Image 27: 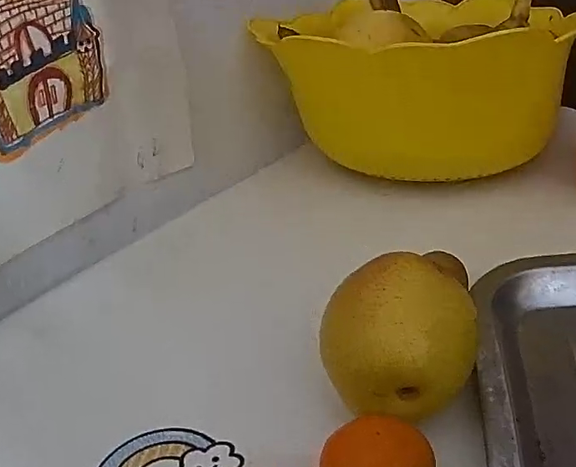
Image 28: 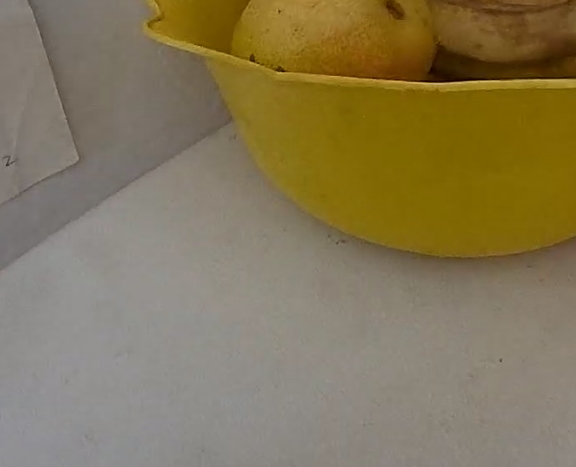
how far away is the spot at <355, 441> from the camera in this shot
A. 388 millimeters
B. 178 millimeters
B
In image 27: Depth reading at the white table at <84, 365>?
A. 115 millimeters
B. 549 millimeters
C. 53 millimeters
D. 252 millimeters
D
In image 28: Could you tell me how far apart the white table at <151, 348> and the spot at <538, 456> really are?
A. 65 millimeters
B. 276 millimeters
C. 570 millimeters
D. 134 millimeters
D
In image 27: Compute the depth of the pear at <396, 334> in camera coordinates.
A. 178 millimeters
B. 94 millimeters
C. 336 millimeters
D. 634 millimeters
A
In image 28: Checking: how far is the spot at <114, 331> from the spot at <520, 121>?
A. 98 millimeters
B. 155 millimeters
B
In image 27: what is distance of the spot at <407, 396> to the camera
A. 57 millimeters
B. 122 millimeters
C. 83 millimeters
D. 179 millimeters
D
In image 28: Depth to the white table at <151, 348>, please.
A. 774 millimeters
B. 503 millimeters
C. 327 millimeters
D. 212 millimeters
D
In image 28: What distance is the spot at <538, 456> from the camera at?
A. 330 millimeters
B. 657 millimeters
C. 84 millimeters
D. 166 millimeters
D
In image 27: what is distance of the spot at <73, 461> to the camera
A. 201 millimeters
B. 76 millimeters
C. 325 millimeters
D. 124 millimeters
A
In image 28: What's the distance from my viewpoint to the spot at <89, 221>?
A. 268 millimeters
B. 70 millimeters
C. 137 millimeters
A
